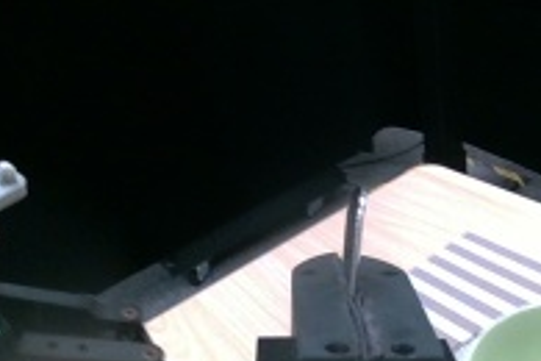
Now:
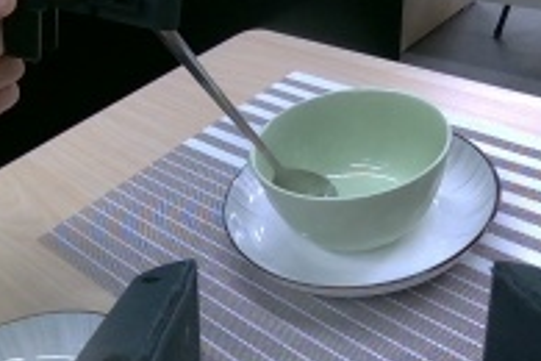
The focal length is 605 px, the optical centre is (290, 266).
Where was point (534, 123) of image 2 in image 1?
out of view
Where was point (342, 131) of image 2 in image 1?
out of view
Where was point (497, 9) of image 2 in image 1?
out of view
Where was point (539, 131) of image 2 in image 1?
out of view
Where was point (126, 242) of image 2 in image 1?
out of view
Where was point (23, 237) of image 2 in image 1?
out of view
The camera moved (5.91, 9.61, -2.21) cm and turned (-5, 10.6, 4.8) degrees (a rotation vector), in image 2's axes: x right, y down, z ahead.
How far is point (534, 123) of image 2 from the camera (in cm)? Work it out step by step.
Match in image 1: out of view, so can't triangulate
Depth: about 47.5 cm
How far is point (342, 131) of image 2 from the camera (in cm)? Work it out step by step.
Match in image 1: out of view, so can't triangulate
Depth: about 42.1 cm
